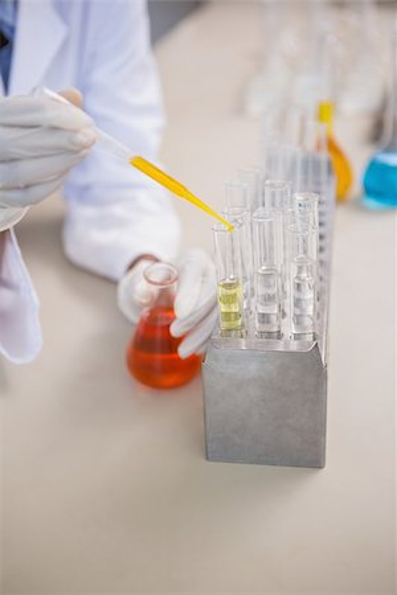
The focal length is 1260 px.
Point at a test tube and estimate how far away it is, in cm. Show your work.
Position in the image: (279, 206)
Edges: (277, 180), (285, 314)
Apparent span = √((285 - 277)² + (314 - 180)²) = 134 px
Physical span ≈ 9.6 cm
Distance from the camera = focal length × physical span / apparent span = 1260 × 9.6 / 134 = 90.3 cm
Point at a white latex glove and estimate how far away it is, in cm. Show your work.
Position in the image: (195, 303)
Edges: (191, 355), (199, 250)
Apparent span = √((199 - 191)² + (355 - 250)²) = 105 px
Physical span ≈ 8.0 cm
Distance from the camera = focal length × physical span / apparent span = 1260 × 8.0 / 105 = 96.0 cm
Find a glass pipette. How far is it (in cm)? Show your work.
Position in the image: (142, 164)
Edges: (36, 90), (232, 229)
Apparent span = √((232 - 36)² + (229 - 90)²) = 240 px
Physical span ≈ 16.6 cm
Distance from the camera = focal length × physical span / apparent span = 1260 × 16.6 / 240 = 87.2 cm
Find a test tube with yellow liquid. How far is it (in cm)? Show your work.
Position in the image: (229, 278)
Edges: (224, 225), (232, 333)
Apparent span = √((232 - 224)² + (333 - 225)²) = 108 px
Physical span ≈ 7.7 cm
Distance from the camera = focal length × physical span / apparent span = 1260 × 7.7 / 108 = 89.8 cm
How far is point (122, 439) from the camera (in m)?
0.941
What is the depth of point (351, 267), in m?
1.157
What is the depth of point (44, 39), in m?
1.174
